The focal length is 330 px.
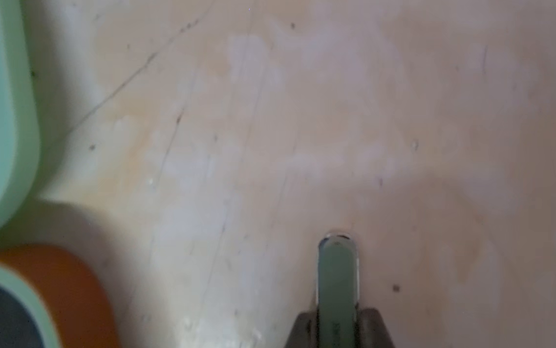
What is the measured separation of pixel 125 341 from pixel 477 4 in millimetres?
149

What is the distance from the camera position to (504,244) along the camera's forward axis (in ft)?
0.299

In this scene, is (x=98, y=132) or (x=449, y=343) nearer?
(x=449, y=343)

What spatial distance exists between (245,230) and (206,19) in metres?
0.065

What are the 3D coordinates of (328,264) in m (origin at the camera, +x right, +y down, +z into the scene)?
(0.016, 0.025, 0.100)

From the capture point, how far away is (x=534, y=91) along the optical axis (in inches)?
3.51

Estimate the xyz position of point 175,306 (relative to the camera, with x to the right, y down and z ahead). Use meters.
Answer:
(-0.031, 0.038, 0.112)

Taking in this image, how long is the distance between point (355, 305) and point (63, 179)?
0.100m

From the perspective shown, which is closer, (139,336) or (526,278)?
(526,278)

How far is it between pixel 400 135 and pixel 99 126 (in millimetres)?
97

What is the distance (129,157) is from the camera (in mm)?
115

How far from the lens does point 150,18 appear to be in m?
0.115

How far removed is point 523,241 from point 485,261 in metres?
0.013

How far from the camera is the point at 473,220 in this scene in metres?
0.093

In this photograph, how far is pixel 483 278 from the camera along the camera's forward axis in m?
0.092

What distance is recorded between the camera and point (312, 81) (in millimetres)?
104

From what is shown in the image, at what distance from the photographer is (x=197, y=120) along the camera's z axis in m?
0.111

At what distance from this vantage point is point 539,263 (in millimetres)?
89

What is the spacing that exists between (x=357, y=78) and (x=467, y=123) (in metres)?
0.037

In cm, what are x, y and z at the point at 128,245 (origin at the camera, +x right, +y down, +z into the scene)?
(-4.6, 2.1, 11.5)

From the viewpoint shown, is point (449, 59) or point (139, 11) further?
point (139, 11)
